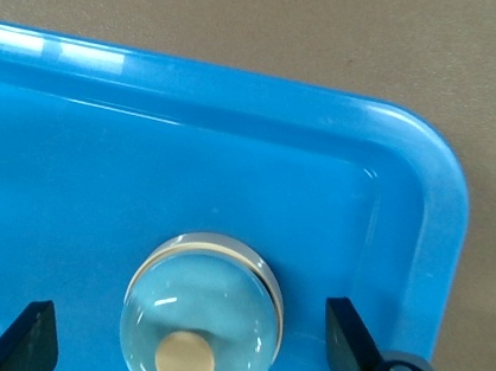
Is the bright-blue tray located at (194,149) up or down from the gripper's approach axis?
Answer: Up.
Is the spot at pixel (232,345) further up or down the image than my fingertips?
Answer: Down.
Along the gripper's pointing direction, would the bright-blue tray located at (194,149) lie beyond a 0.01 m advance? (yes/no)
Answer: Yes.
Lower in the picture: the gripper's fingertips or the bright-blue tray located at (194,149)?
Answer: The gripper's fingertips.
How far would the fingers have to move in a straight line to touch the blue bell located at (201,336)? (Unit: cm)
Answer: 1.4 cm.
